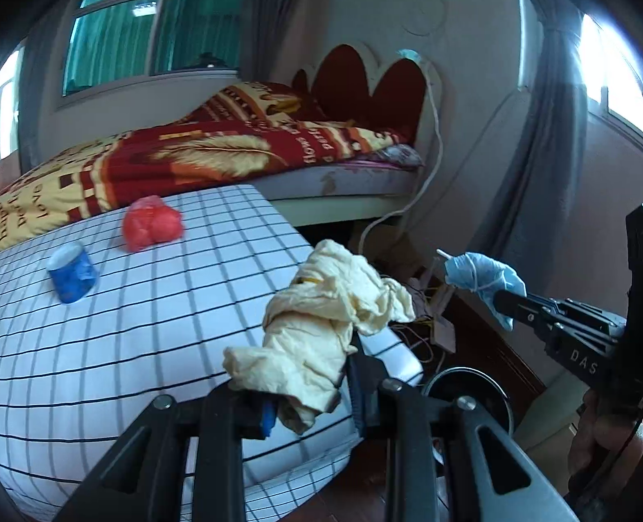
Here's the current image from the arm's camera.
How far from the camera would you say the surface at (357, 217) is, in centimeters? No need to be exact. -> Approx. 90 cm
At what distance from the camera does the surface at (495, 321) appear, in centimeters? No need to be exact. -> Approx. 77 cm
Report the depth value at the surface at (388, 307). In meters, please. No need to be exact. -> Approx. 0.11 m
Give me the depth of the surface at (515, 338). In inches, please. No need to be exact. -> Approx. 27 in
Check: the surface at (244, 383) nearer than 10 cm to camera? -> Yes
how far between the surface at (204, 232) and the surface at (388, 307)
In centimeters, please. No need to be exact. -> Approx. 33 cm
